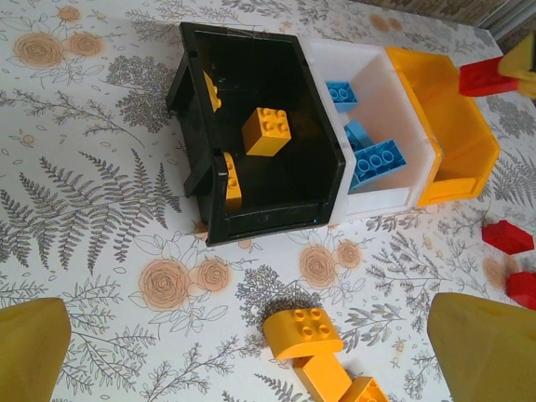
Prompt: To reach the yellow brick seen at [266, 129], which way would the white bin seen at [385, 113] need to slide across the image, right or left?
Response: left

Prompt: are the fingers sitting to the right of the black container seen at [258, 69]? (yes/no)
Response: no

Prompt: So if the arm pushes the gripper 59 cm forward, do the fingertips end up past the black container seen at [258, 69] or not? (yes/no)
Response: yes

